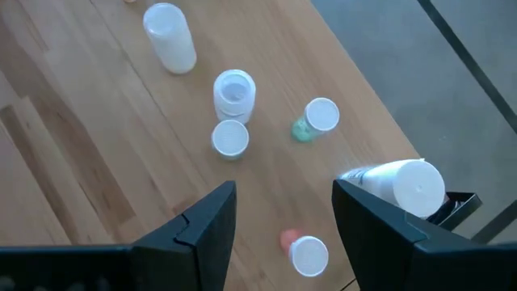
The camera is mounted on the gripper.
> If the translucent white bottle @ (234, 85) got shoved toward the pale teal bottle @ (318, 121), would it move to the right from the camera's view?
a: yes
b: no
a
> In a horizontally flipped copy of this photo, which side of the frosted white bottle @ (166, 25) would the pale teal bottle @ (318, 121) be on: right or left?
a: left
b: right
a
